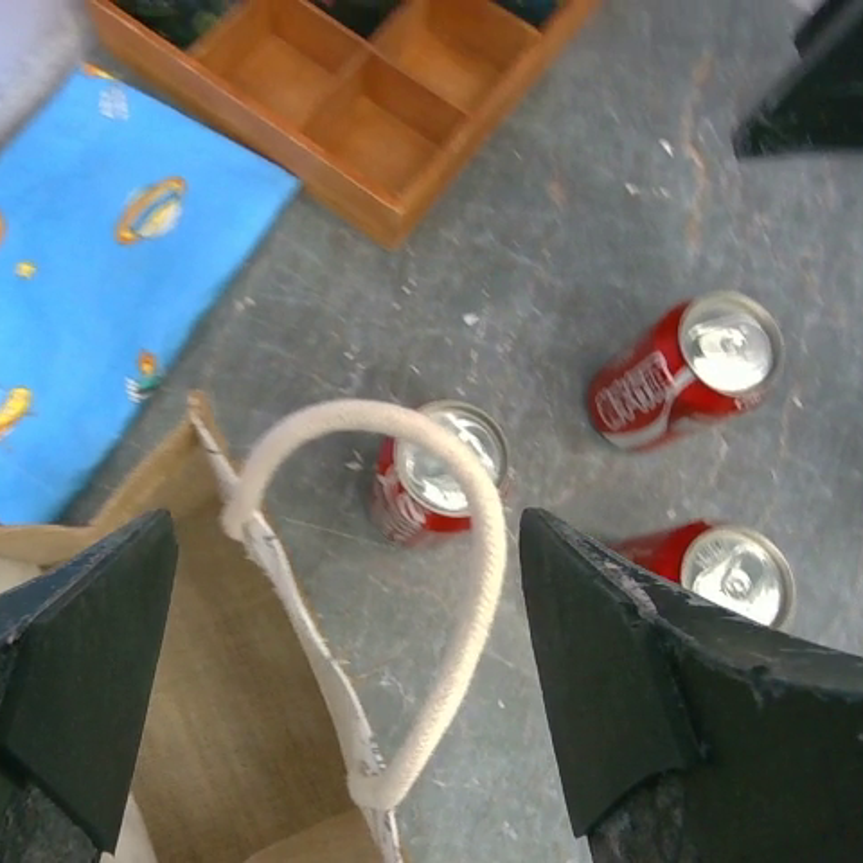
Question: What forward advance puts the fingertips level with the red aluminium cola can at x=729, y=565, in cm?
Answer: Only counting the approach direction, the red aluminium cola can at x=729, y=565 is forward of the fingertip plane by 7.5 cm.

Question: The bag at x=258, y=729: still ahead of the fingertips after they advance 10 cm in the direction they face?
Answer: No.

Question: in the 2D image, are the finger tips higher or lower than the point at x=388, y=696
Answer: The finger tips are higher in the 2D image.

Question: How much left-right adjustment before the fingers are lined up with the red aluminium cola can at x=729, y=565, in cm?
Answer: In the left-right direction, the red aluminium cola can at x=729, y=565 is displaced from the claw by 17.5 cm right.

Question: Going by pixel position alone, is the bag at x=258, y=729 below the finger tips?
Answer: Yes.

